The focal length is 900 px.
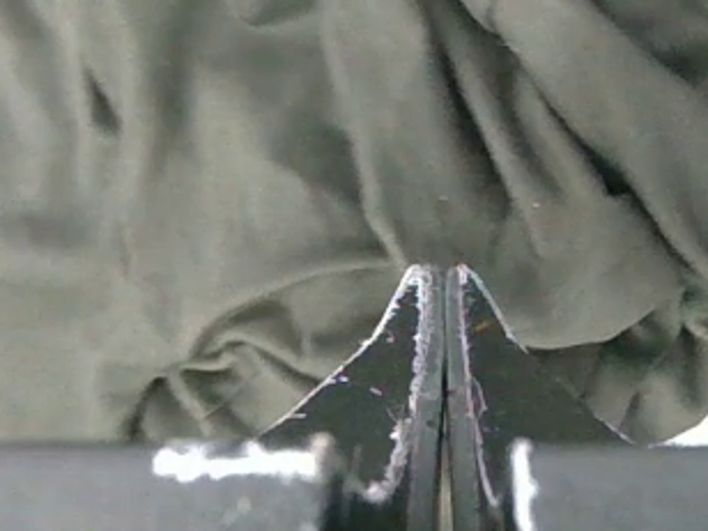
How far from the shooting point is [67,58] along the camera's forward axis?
0.253m

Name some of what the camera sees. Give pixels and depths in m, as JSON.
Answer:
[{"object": "bunched cloth", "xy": [451, 162], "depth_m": 0.204}]

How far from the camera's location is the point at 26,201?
26.5 centimetres

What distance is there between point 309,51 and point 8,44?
10.4 cm

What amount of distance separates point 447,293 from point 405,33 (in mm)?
90

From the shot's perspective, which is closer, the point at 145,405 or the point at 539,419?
the point at 539,419

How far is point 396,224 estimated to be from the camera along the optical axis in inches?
8.31

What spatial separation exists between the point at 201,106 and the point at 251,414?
8.6 cm

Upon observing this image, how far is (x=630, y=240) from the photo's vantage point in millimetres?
185

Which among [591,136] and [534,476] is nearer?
[534,476]

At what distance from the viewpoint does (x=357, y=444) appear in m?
0.081

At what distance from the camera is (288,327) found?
0.239 meters

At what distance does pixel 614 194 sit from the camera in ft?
0.626

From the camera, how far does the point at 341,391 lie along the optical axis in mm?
94

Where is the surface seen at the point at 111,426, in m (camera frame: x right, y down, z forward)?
(-0.069, 0.045, 0.273)

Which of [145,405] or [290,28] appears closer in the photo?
[290,28]

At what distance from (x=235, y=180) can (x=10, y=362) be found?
0.351ft

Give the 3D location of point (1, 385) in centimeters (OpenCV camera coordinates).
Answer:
(-10.8, 3.6, 29.7)
